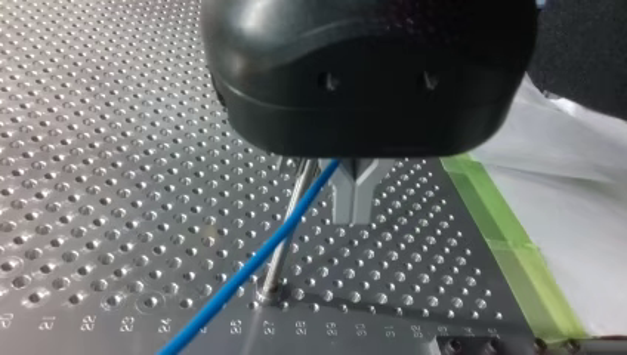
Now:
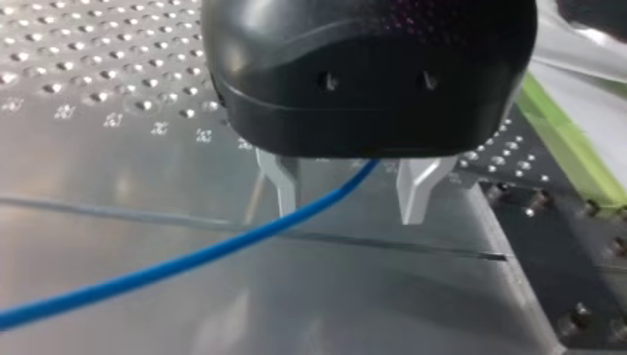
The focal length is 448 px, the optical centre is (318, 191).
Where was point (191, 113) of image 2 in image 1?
[190, 302]
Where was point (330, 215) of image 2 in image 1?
out of view
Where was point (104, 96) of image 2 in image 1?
[118, 300]
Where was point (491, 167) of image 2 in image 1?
[450, 312]
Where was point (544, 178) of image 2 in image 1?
[499, 315]
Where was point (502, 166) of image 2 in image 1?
[460, 309]
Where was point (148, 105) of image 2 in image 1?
[155, 301]
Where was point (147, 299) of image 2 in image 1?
out of view
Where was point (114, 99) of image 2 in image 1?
[127, 301]
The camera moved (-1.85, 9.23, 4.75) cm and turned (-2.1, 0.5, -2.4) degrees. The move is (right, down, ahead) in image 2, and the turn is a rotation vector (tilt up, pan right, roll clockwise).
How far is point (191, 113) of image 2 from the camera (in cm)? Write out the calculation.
Same point in image 1: (190, 302)
Lens distortion: small
Without the rotation = (190, 302) rotated by (2.1, -0.5, 2.4) degrees = (183, 280)
Shift in y = 280 - 113 = 167 px
Pixels from centre = 280 - 191 = 89 px
Depth = (focal length * move down - pixels from centre * move ahead) / shift = (448 * 9.23 - 89 * 4.75) / 167 = (4135.04 - 422.75) / 167 = 3712.29 / 167 = 22.2 cm
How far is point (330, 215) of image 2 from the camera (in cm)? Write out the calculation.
Same point in image 1: out of view, so can't triangulate
Estimated depth ~ 20.4 cm
